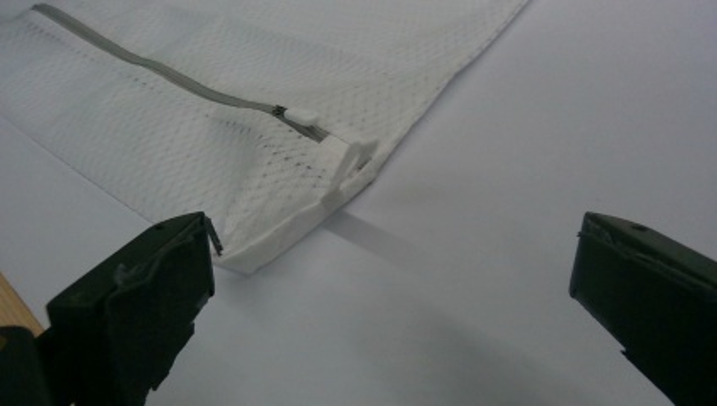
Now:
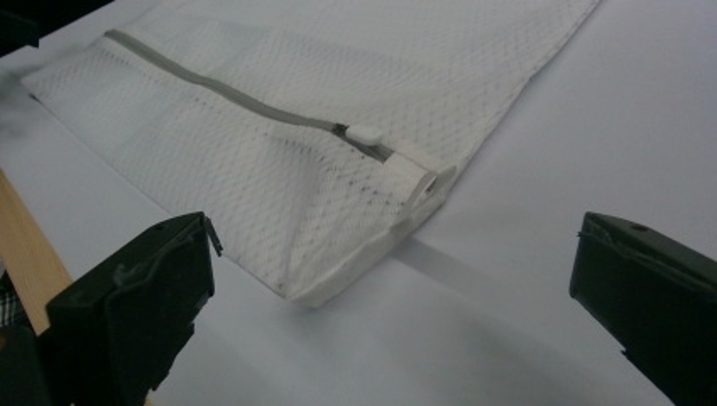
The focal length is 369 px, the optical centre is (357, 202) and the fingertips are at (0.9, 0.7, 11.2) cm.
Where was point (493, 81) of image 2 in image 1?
[422, 74]
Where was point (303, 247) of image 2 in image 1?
[237, 216]
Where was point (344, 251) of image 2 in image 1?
[276, 218]
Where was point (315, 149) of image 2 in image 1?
[254, 129]
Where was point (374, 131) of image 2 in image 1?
[311, 112]
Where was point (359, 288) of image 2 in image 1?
[291, 256]
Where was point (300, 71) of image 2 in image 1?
[244, 58]
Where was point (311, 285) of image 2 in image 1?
[243, 247]
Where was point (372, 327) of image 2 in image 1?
[302, 290]
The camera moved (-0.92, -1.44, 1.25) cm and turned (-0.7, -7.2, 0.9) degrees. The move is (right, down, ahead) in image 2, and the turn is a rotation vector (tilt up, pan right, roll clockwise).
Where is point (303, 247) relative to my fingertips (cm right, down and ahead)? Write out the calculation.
In image 1: (237, 216)
Lens distortion: small
With the camera's turn undone = (237, 216) rotated by (0.7, 7.2, -0.9) degrees = (287, 213)
Shift in y = 213 − 247 = -34 px
Pixels from centre = 213 − 202 = 11 px
Depth = (focal length × move down − pixels from centre × move ahead) ÷ shift = (369 × (-1.44) − 11 × 1.25) ÷ (-34) = (-531.36 − 13.75) ÷ (-34) = -545.11 ÷ (-34) = 16.0 cm
Right of the camera = (x − centre x) × depth ÷ focal length = (303 − 357) × 16.0 ÷ 369 = -2.3 cm
Down from the camera = (y − centre y) × depth ÷ focal length = (247 − 202) × 16.0 ÷ 369 = 2.0 cm
Offset = (right, down, depth) − fingertips = (-2.3, 2.0, 16.0) − (0.9, 0.7, 11.2) = (-3.2, 1.3, 4.8) cm
If I closed now, would that point be between the fingertips? no
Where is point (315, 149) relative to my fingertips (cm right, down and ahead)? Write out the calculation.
In image 1: (254, 129)
Lens distortion: small
With the camera's turn undone = (254, 129) rotated by (0.7, 7.2, -0.9) degrees = (301, 128)
Shift in y = 128 − 149 = -21 px
Pixels from centre = 128 − 202 = -74 px
Depth = (focal length × move down − pixels from centre × move ahead) ÷ shift = (369 × (-1.44) − (-74) × 1.25) ÷ (-21) = (-531.36 − (-92.5)) ÷ (-21) = -438.86 ÷ (-21) = 20.9 cm
Right of the camera = (x − centre x) × depth ÷ focal length = (315 − 357) × 20.9 ÷ 369 = -2.4 cm
Down from the camera = (y − centre y) × depth ÷ focal length = (149 − 202) × 20.9 ÷ 369 = -3.0 cm
Offset = (right, down, depth) − fingertips = (-2.4, -3.0, 20.9) − (0.9, 0.7, 11.2) = (-3.3, -3.7, 9.7) cm
If I closed now, would that point be between the fingertips? no
